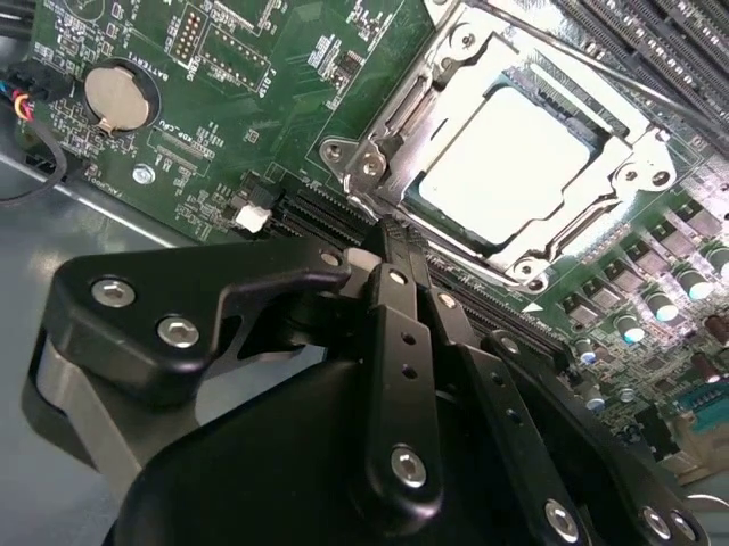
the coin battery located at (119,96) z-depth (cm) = 14.0
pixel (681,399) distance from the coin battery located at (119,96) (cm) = 26.3
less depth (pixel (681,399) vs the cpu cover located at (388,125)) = cpu cover located at (388,125)
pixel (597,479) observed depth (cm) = 8.6
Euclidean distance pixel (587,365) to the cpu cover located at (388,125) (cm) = 14.3
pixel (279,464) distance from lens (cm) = 6.2
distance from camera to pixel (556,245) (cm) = 16.2
